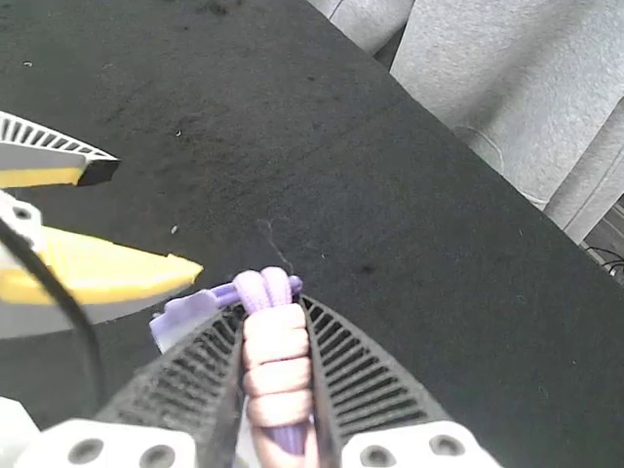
Report the point-to-point distance between pixel (264,209) and pixel (543,448).
1. 18.6 in
2. 10.6 in
3. 6.0 in
4. 32.5 in
2. 10.6 in

Depth check: which is nearer the camera, pixel (601,280) or pixel (295,314)?
1. pixel (295,314)
2. pixel (601,280)
1. pixel (295,314)

Find how much deeper pixel (264,209) is than pixel (167,411) in this image.
1. 41.3 in
2. 5.6 in
3. 11.0 in
4. 21.3 in
3. 11.0 in

I need to know which of pixel (21,302) and pixel (543,448) is farther from the camera.
1. pixel (21,302)
2. pixel (543,448)
2. pixel (543,448)

Taking 8 in as the threshold, is pixel (125,44) beyond it from the camera?
1. No
2. Yes
2. Yes

